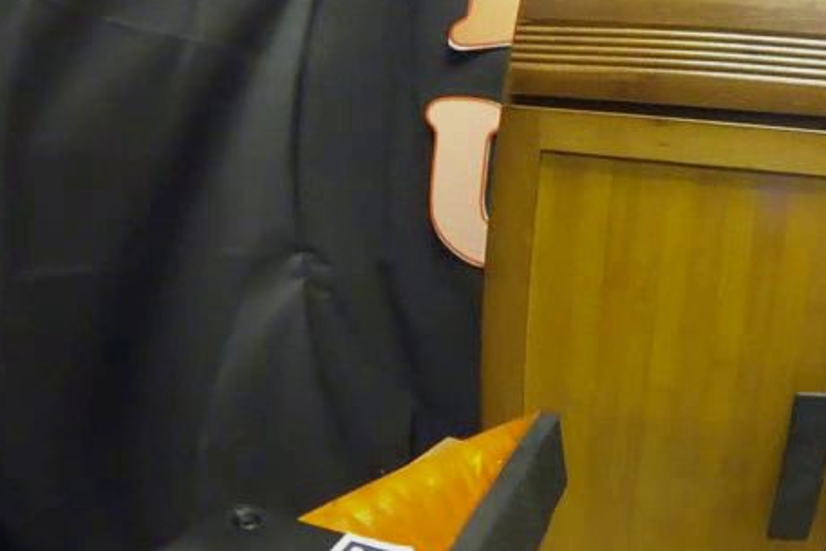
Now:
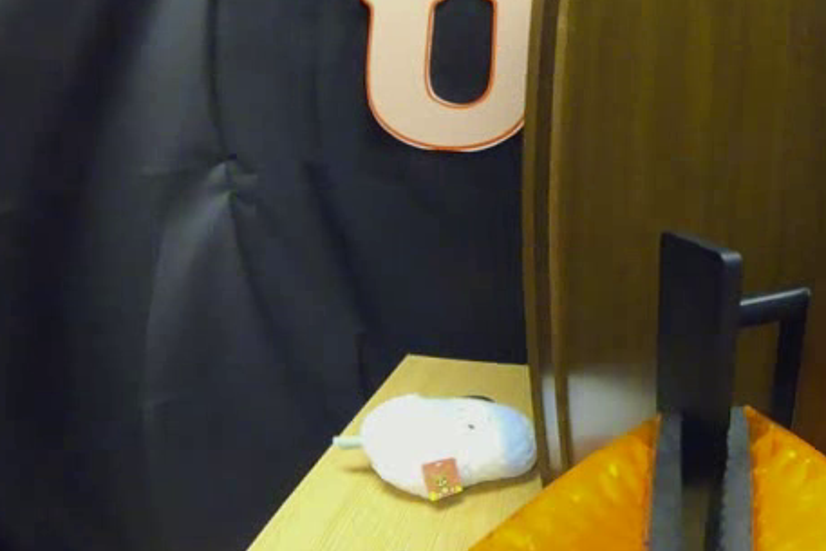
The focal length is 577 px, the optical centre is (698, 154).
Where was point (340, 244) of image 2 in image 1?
[403, 334]
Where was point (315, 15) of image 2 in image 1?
[390, 130]
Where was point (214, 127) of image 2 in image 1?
[293, 221]
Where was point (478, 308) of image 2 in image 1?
hidden
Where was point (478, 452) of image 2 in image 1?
hidden
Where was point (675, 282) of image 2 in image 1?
moved
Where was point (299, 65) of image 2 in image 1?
[375, 171]
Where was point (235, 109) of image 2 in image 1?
[313, 206]
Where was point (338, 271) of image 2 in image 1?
[400, 357]
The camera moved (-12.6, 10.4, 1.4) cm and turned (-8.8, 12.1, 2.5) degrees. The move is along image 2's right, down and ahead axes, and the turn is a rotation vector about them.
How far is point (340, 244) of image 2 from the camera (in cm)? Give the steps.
Same point in image 1: (403, 334)
Lens distortion: too large to triangulate
Depth by eye: about 87.9 cm
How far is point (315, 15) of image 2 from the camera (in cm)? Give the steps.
Same point in image 1: (390, 130)
Lens distortion: too large to triangulate
Depth by eye: about 82.3 cm
